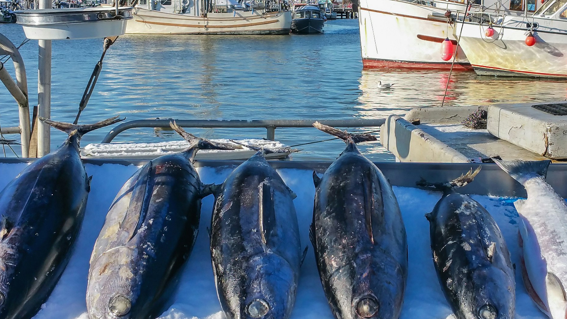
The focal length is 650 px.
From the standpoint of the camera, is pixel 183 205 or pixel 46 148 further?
pixel 46 148

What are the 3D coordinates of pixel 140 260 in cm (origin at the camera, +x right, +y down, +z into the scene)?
(-49, 35, 232)

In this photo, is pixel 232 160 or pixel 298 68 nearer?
pixel 232 160

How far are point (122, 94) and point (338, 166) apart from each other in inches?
896

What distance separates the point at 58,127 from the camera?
3.23 metres

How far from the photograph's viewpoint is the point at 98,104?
72.3ft

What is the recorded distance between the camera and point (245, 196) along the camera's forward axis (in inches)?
101

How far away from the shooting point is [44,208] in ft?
8.42

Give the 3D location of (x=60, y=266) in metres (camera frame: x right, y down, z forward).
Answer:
(-0.81, 0.39, 2.49)

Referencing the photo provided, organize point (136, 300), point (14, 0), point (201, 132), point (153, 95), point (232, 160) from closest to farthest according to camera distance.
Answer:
point (136, 300), point (232, 160), point (201, 132), point (153, 95), point (14, 0)

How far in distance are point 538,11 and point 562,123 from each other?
21.3 meters

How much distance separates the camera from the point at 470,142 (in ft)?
14.2

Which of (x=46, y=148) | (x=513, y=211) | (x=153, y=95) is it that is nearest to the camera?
(x=513, y=211)

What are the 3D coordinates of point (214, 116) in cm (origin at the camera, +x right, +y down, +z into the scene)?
(-198, -129, 1919)

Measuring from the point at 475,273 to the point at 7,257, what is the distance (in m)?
1.63

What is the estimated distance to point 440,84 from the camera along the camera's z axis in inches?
917

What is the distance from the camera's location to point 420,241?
2.67 metres

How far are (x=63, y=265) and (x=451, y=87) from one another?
70.3 feet

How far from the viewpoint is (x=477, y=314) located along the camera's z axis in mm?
2142

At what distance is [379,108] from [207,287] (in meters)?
17.1

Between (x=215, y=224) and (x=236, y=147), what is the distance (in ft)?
3.78

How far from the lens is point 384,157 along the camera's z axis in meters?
10.6

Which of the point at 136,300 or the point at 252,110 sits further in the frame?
the point at 252,110
